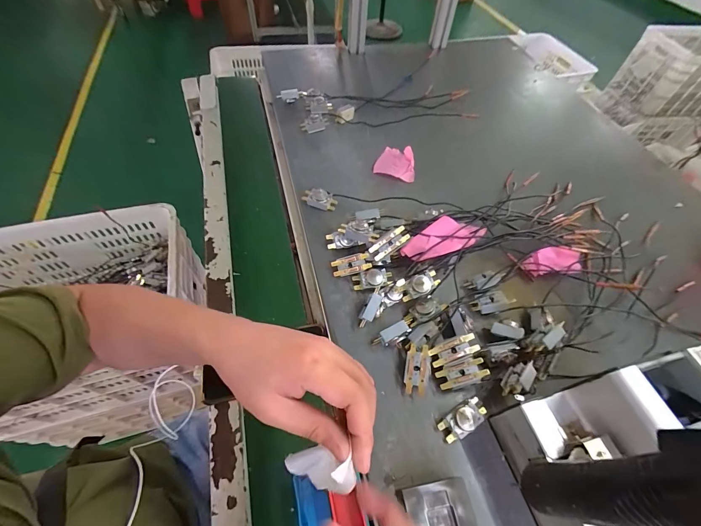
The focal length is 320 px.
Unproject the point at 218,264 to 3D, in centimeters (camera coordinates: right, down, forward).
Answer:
(-21.2, 0.2, 50.7)

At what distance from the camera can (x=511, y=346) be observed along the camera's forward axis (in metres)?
0.403

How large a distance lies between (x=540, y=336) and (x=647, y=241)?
0.360 meters

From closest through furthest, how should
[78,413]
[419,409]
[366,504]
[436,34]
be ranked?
[366,504]
[419,409]
[78,413]
[436,34]

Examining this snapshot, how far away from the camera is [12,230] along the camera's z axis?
2.204ft

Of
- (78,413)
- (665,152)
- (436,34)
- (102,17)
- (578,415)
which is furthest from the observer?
(102,17)

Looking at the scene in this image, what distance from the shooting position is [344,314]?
17.46 inches

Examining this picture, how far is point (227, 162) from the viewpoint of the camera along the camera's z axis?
2.026ft

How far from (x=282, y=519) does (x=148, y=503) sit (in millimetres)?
161

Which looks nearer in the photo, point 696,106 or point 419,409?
point 419,409

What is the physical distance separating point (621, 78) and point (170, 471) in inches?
98.37

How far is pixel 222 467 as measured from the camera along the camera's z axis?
0.360 m

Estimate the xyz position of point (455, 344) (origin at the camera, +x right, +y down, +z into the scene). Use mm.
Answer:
(130, 101, 393)

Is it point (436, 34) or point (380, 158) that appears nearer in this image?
point (380, 158)

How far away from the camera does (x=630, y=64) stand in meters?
1.679

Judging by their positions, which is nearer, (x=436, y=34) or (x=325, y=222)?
(x=325, y=222)

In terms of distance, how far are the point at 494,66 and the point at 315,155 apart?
0.792 m

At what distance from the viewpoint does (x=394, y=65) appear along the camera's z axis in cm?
96.8

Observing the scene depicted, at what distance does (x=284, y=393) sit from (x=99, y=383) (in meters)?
0.659

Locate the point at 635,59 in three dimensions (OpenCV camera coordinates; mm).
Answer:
(1493, -1064, 1655)

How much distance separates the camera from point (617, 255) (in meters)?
0.498

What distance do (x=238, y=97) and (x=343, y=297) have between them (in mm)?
595

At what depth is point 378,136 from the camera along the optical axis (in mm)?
671
